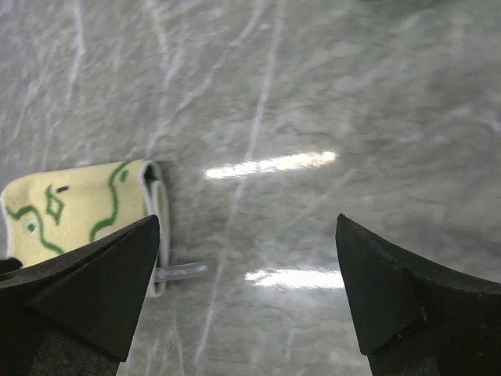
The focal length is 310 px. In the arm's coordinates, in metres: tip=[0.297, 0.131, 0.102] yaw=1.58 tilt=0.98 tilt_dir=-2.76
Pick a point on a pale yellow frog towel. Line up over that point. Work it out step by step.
Pale yellow frog towel: pixel (56, 211)
Where the gripper would land: (310, 212)
Offset right in the image ≈ -0.294 m
Offset up in the image ≈ -0.008 m
Image right, in the arm's axes = (cos(yaw), sin(yaw)) = (cos(1.58), sin(1.58)) = (-0.009, 1.000)
Image up, in the arm's axes = (-sin(yaw), cos(yaw)) = (-1.000, -0.009)
Move = offset right · image right + offset up · image up = -0.294 · (-0.009, 1.000) + (-0.008) · (-1.000, -0.009) = (0.011, -0.294) m
New position = tip + move = (0.297, 0.131) + (0.011, -0.294) = (0.308, -0.163) m
Length of the move = √(0.011² + (-0.294)²) = 0.294 m
Lined up before the move (within 0.02 m)? 0.294 ≥ 0.02, so no
